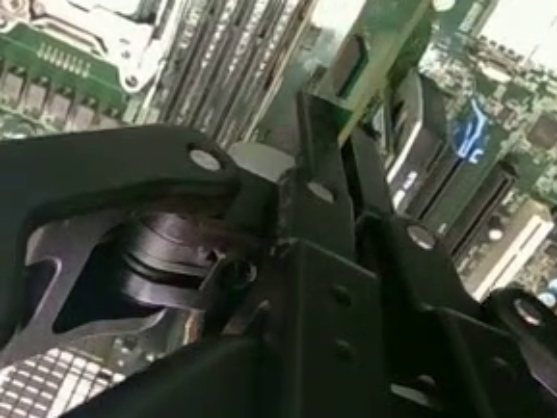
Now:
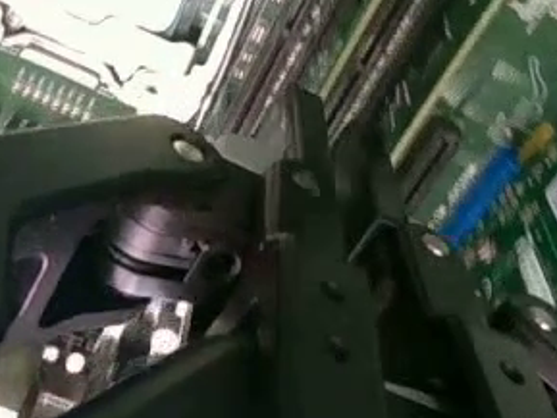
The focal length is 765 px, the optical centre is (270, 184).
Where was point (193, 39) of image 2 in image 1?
[151, 21]
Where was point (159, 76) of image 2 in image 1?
[131, 46]
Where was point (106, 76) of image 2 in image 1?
[97, 45]
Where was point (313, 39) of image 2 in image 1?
[231, 23]
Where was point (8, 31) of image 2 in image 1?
[34, 16]
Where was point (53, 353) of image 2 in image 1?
hidden
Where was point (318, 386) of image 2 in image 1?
on the gripper
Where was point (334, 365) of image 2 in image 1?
on the gripper
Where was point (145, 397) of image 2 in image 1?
on the gripper
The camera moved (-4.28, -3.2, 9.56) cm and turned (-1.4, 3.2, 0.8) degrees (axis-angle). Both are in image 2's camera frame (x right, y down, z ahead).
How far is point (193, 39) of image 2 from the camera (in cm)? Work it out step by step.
Match in image 1: (151, 21)
Lens distortion: small
Without the rotation = (151, 21) rotated by (1.4, -3.2, -0.8) degrees = (104, 2)
Shift in x = 104 - 193 = -89 px
Pixels from centre = 104 - 270 = -166 px
Depth = (focal length × move right - pixels from centre × move ahead) / shift = (765 × (-4.28) - (-166) × 9.56) / (-89) = (-3274.2 - (-1586.96)) / (-89) = -1687.24 / (-89) = 19.0 cm
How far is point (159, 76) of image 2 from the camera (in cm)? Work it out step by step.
Match in image 1: (131, 46)
Lens distortion: small
Without the rotation = (131, 46) rotated by (1.4, -3.2, -0.8) degrees = (84, 27)
Shift in x = 84 - 159 = -75 px
Pixels from centre = 84 - 270 = -186 px
Depth = (focal length × move right - pixels from centre × move ahead) / shift = (765 × (-4.28) - (-186) × 9.56) / (-75) = (-3274.2 - (-1778.16)) / (-75) = -1496.04 / (-75) = 19.9 cm
